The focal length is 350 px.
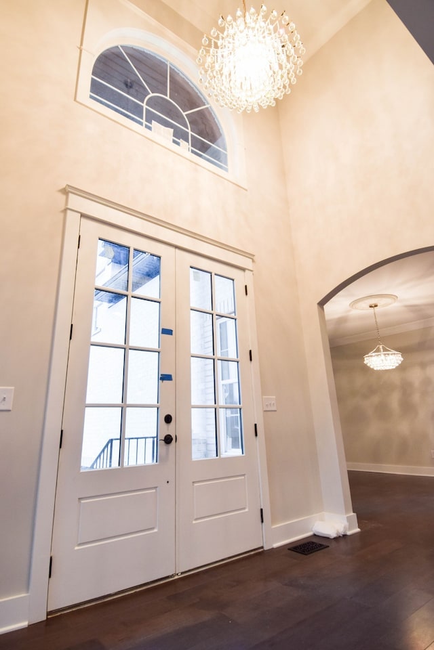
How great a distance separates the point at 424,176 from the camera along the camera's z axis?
10.2 ft

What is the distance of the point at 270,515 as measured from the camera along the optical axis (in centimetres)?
303

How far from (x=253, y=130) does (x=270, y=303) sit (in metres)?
2.25

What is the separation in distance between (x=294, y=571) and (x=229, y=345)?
178 centimetres

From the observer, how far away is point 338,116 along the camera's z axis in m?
3.98

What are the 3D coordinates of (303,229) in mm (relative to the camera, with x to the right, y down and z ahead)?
(1025, -1129, 4133)

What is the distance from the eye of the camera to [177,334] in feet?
9.43

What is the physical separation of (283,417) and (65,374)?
209cm

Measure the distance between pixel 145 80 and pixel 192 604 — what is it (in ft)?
14.6

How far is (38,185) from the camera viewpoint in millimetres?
2438

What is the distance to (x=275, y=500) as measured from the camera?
10.2ft

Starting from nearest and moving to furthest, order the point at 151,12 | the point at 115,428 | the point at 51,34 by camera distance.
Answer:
1. the point at 115,428
2. the point at 51,34
3. the point at 151,12

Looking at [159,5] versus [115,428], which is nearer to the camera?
[115,428]

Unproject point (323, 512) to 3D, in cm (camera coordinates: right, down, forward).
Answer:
(104, 184, 341)

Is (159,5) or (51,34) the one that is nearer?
(51,34)

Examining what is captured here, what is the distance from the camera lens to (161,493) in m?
2.47

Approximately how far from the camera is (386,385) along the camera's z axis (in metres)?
7.49

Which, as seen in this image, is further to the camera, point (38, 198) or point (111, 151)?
point (111, 151)

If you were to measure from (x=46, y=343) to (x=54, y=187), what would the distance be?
1142mm

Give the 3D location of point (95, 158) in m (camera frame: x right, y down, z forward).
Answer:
(-0.97, -1.33, 2.79)

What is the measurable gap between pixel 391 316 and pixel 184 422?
5660mm

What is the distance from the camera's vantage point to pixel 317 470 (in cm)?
351

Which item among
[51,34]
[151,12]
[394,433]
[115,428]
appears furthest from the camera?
[394,433]
